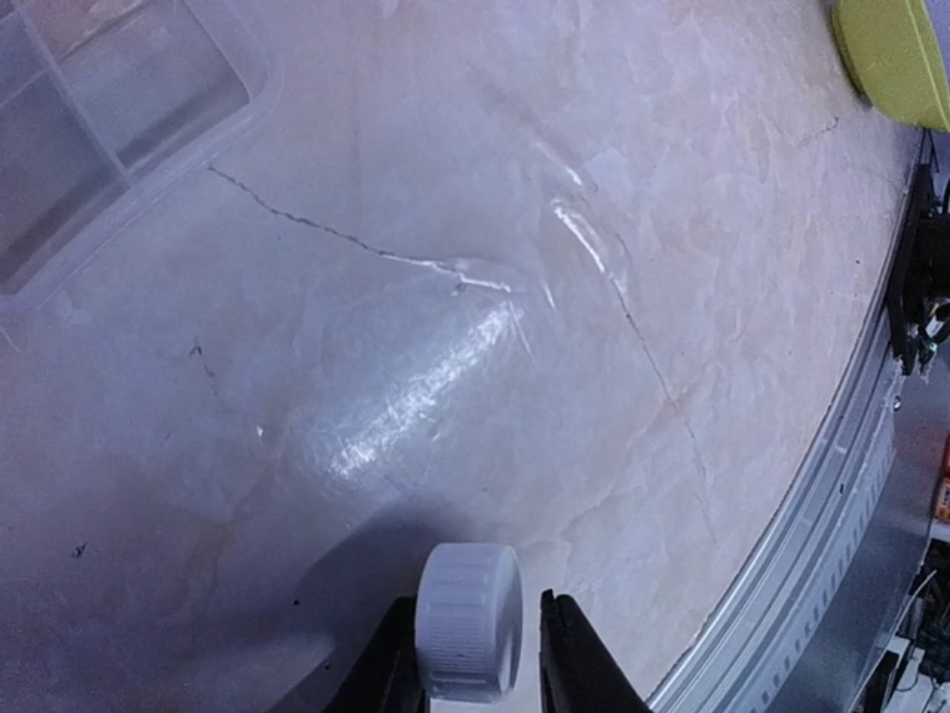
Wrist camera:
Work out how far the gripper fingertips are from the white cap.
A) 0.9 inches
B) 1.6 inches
A)
